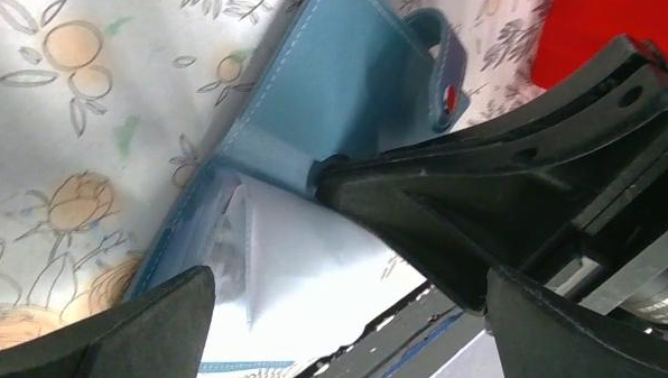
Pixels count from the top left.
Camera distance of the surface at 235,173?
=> roughly 0.161 meters
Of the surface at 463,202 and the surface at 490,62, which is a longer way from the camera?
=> the surface at 490,62
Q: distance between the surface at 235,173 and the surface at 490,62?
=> roughly 0.146 meters
